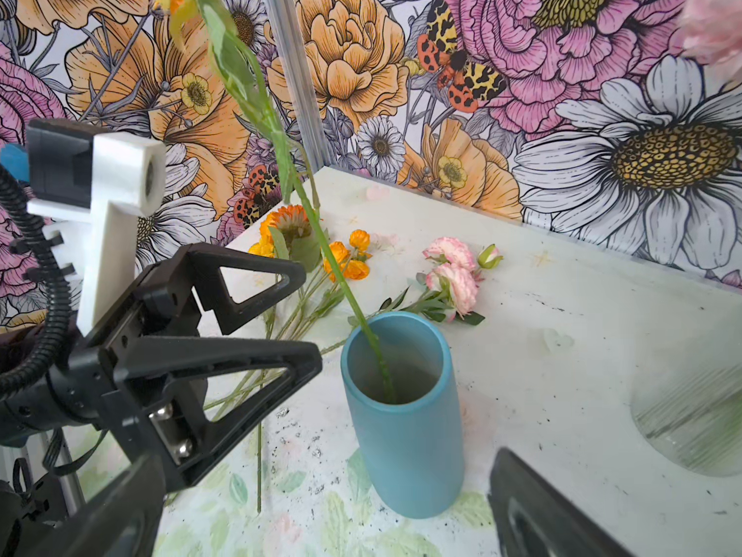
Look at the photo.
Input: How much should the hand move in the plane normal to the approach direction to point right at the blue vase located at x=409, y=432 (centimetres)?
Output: right 5.3 cm, then down 8.4 cm
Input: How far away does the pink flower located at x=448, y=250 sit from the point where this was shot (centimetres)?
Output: approximately 48.2 cm
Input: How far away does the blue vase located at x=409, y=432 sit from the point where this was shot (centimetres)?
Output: approximately 20.5 cm
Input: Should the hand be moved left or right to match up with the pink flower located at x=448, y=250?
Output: right
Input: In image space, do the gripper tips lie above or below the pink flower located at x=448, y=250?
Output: below
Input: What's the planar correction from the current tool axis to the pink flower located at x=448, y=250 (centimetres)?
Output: right 18.4 cm, then down 9.5 cm
